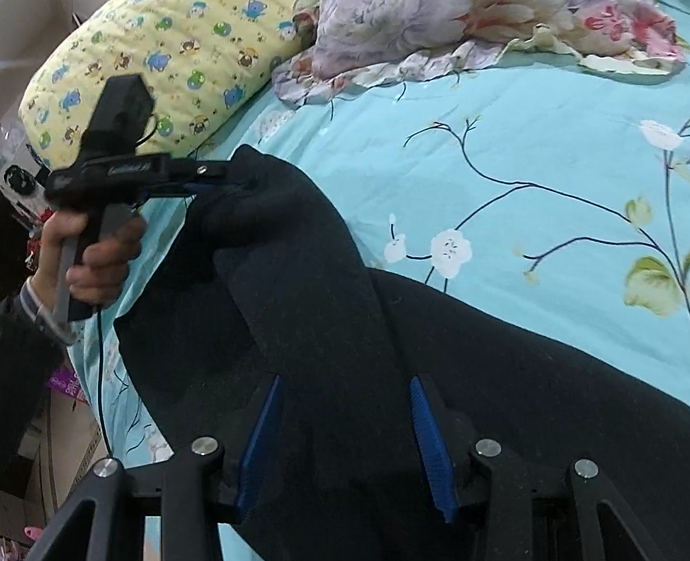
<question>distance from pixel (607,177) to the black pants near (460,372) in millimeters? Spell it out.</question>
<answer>One hundred forty-four millimetres.</answer>
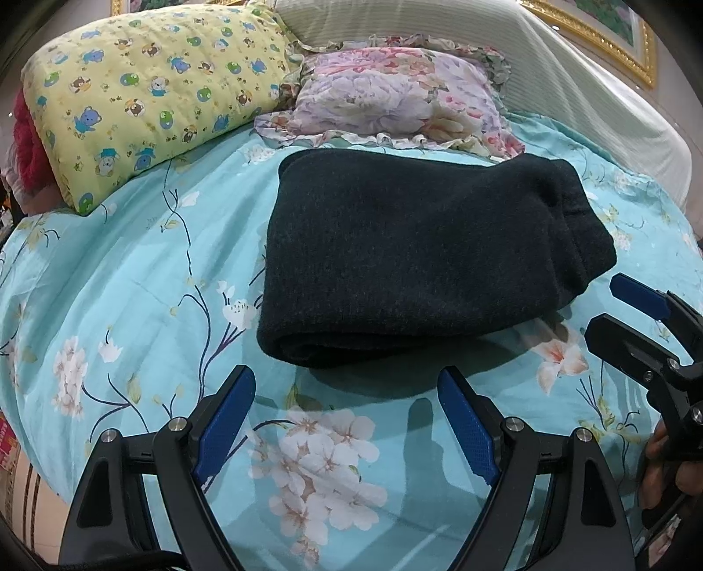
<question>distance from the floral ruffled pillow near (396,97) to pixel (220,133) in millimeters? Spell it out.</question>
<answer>Two hundred eighty-nine millimetres.</answer>
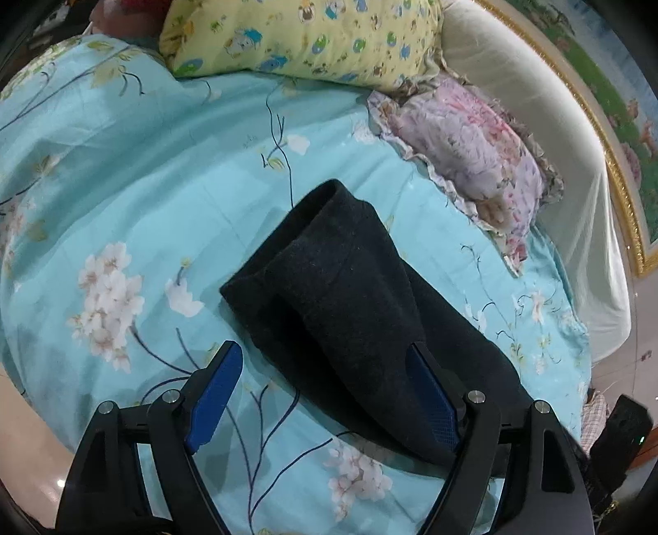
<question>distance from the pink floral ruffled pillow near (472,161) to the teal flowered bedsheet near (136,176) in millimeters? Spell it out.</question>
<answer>Four hundred eighty-eight millimetres.</answer>
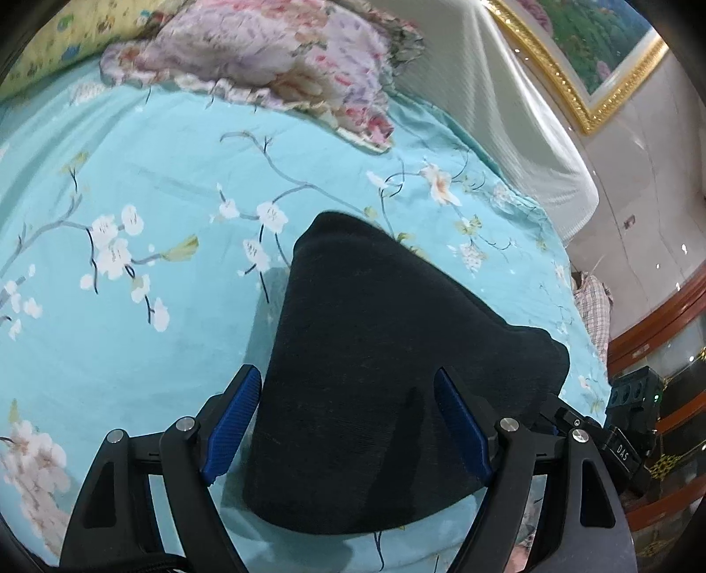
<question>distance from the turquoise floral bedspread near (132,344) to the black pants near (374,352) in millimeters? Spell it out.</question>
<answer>One hundred twenty-eight millimetres.</answer>
